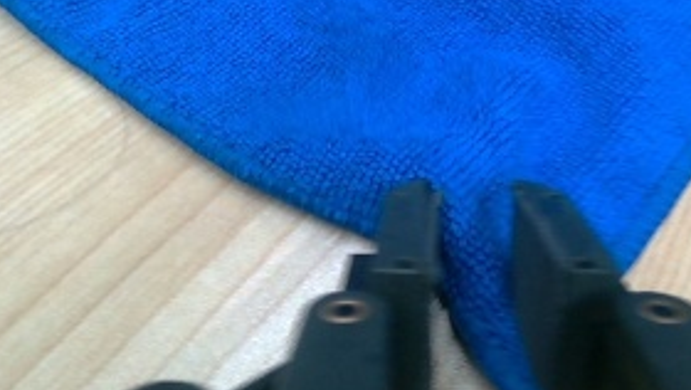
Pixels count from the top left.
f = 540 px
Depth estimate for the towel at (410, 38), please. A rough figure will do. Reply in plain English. From the look of it, the towel at (410, 38) is 127 mm from the camera.
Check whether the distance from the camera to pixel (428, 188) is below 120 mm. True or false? true
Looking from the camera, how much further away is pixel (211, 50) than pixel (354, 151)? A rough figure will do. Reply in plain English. Relative to the camera, pixel (211, 50) is deeper than pixel (354, 151) by 24 mm.
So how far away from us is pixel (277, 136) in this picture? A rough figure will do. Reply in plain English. The distance from the camera to pixel (277, 136) is 111 mm.
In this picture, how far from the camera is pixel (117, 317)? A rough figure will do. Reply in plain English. The camera is separated from pixel (117, 317) by 115 mm.
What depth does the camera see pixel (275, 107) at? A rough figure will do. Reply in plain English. Pixel (275, 107) appears at a camera distance of 117 mm.
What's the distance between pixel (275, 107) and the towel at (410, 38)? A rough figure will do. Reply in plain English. From pixel (275, 107) to the towel at (410, 38) it is 37 mm.
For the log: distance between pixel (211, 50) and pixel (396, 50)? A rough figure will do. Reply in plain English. The distance from pixel (211, 50) to pixel (396, 50) is 43 mm.
